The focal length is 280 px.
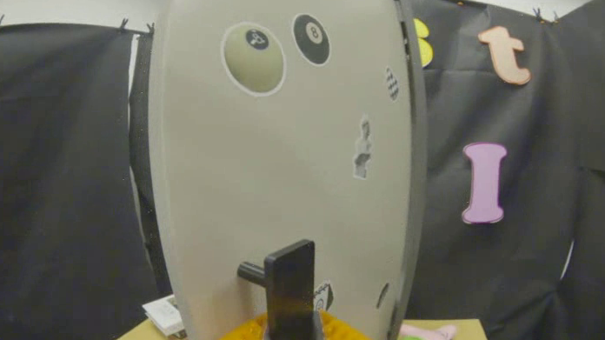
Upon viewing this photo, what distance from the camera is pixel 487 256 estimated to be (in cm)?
76.4

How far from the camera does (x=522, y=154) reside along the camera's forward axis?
0.718 meters

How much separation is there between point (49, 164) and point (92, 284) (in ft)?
1.764

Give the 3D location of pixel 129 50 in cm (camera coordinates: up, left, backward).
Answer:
(62.3, 70.8, -94.9)

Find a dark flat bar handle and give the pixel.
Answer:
[291,288]

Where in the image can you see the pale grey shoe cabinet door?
(282, 167)

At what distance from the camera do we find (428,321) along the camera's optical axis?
749 millimetres

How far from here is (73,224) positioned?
2.480 ft

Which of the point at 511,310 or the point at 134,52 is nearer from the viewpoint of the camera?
the point at 511,310

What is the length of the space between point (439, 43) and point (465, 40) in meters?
0.102

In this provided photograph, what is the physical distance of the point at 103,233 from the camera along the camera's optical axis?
33.50 inches

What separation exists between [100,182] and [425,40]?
126.8cm

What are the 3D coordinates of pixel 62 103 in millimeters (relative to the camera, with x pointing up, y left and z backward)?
(324, 848, -729)

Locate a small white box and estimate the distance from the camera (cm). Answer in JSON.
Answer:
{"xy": [165, 314], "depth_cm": 62.3}

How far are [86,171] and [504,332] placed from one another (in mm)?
1736

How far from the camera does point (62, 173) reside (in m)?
0.739

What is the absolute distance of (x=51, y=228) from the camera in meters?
0.683

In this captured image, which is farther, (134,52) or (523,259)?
(134,52)

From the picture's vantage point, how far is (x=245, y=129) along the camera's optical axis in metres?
0.126
